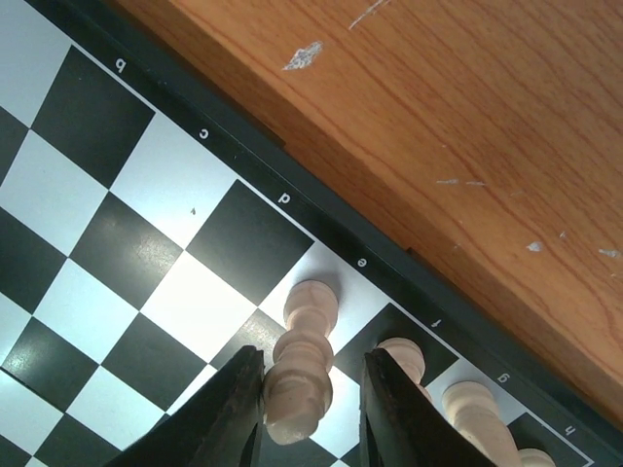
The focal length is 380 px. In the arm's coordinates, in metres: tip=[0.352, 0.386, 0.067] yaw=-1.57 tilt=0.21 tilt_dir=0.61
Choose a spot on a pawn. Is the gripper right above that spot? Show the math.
Pawn: at (297, 384)
Going straight down, the gripper lands at: (316, 367)
Offset right in the picture ≈ -0.003 m
Offset up in the picture ≈ 0.004 m
Picture right, in the arm's axes = (cos(yaw), sin(yaw)) = (cos(-1.57), sin(-1.57)) = (0.001, -1.000)
Picture up, in the arm's axes = (-sin(yaw), cos(yaw)) = (1.000, 0.001)
Move = offset right × picture right + offset up × picture up = -0.003 × (0.001, -1.000) + 0.004 × (1.000, 0.001) = (0.004, 0.003) m
Target = tip + move = (0.352, 0.386) + (0.004, 0.003) = (0.356, 0.389) m
Distance to move = √(0.004² + 0.003²) = 0.005 m
Lined up (within 0.02 m)? 0.005 < 0.02, so yes
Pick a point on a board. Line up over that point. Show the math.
Board: at (161, 226)
Going straight down, the gripper lands at: (316, 367)
Offset right in the picture ≈ -0.057 m
Offset up in the picture ≈ 0.026 m
Picture right, in the arm's axes = (cos(yaw), sin(yaw)) = (cos(-1.57), sin(-1.57)) = (0.001, -1.000)
Picture up, in the arm's axes = (-sin(yaw), cos(yaw)) = (1.000, 0.001)
Move = offset right × picture right + offset up × picture up = -0.057 × (0.001, -1.000) + 0.026 × (1.000, 0.001) = (0.026, 0.057) m
Target = tip + move = (0.352, 0.386) + (0.026, 0.057) = (0.378, 0.443) m
Distance to move = √(0.026² + 0.057²) = 0.063 m
Lined up before the move (within 0.02 m)? 0.063 ≥ 0.02, so no
